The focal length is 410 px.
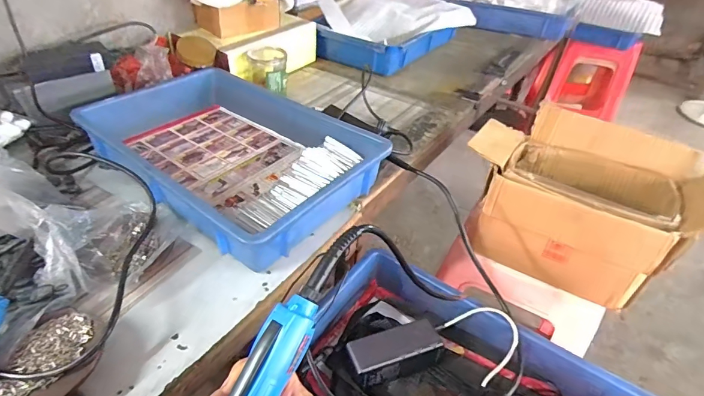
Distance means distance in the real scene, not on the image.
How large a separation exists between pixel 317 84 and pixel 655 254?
693 millimetres

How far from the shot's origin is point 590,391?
1.818ft

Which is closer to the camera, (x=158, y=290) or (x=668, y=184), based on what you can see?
(x=158, y=290)

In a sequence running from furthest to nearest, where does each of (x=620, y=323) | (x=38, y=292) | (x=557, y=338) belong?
(x=620, y=323) > (x=557, y=338) > (x=38, y=292)

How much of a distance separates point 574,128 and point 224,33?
2.288ft

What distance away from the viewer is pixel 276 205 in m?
0.578

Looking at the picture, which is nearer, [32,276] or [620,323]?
[32,276]

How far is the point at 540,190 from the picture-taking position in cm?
66.1

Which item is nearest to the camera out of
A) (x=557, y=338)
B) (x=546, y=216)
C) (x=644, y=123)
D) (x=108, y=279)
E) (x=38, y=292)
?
(x=38, y=292)

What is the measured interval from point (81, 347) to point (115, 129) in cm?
40.2

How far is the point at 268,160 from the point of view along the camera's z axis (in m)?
0.687

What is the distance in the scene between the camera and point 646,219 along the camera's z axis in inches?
24.80

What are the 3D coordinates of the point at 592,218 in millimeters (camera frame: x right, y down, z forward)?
(360, 32, 641)

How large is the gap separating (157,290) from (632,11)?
2.068 metres

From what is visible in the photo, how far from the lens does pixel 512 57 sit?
3.653 ft

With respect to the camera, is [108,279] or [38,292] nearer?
[38,292]

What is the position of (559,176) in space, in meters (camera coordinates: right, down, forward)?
(0.372, -0.039, 0.769)

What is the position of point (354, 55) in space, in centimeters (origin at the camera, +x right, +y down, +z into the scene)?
(0.3, -33.9, 98.5)

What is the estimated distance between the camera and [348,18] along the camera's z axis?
1034mm

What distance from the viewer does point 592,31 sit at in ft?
5.538

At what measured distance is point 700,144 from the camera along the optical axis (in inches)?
86.58

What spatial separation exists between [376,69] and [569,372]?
0.711 meters

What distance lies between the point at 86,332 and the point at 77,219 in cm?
12.6
